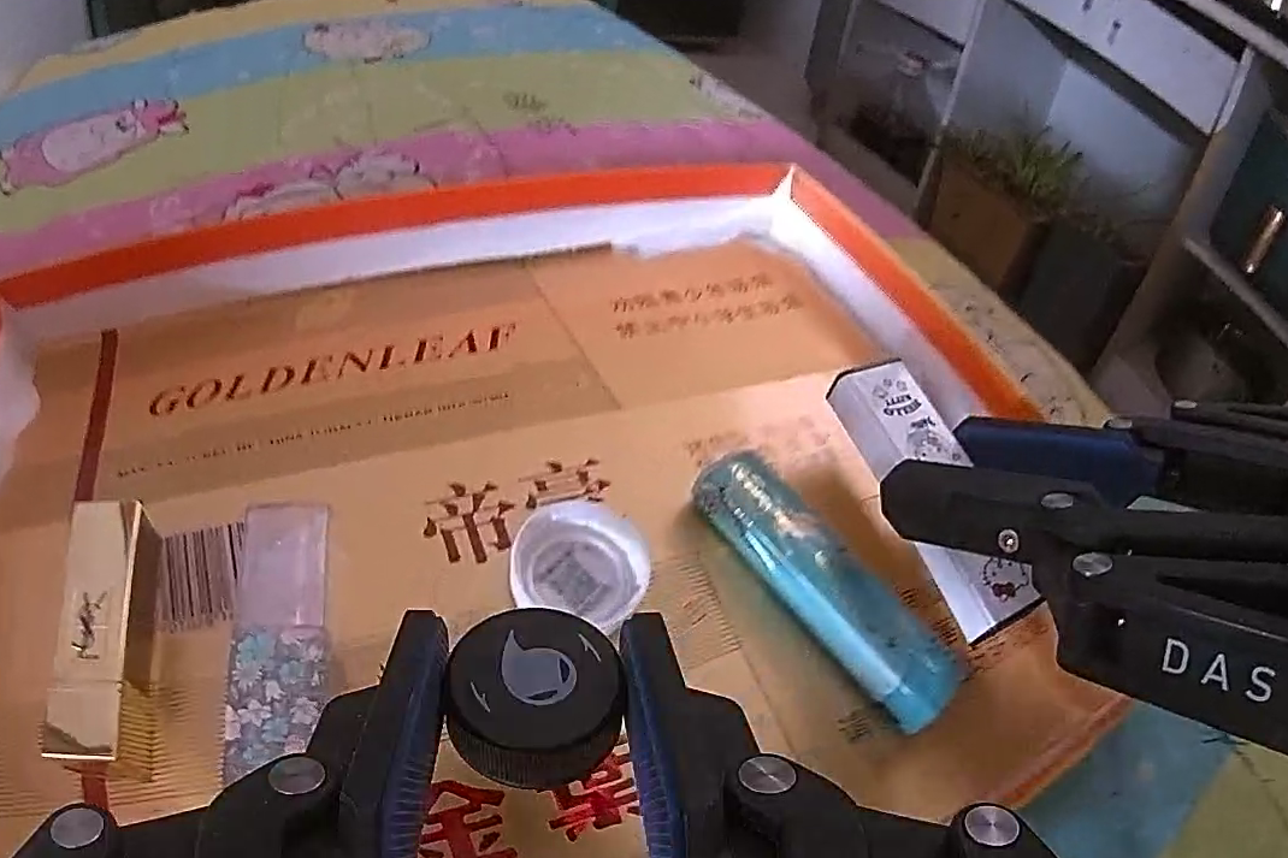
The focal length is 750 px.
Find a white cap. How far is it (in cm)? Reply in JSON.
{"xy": [579, 574], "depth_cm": 15.8}
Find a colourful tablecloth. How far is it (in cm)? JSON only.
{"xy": [312, 99], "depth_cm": 36.5}
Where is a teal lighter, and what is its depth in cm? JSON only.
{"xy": [822, 590], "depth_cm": 15.8}
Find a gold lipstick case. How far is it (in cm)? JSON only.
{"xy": [98, 628], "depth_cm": 12.8}
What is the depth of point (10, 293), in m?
0.193
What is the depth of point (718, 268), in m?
0.263
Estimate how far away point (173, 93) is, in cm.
38.0
